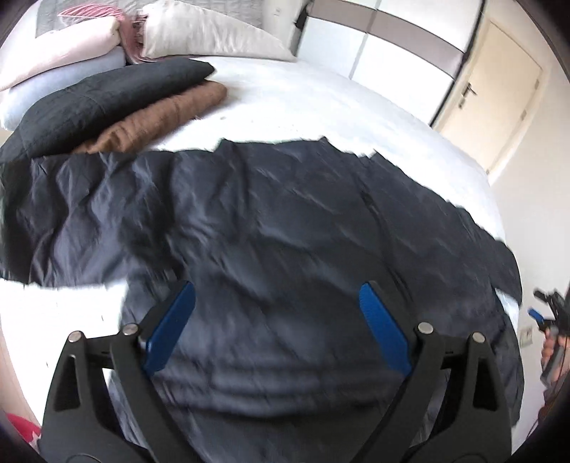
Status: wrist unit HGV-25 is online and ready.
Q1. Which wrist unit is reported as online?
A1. The wrist unit reported as online is HGV-25.

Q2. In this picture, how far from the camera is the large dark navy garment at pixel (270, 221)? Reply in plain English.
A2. The large dark navy garment at pixel (270, 221) appears at a camera distance of 9.2 inches.

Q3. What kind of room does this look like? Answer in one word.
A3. Bedroom

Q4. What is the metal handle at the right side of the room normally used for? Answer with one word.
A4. Opening

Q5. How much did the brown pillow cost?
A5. I can't tell what the brown pillow cost from a photo.

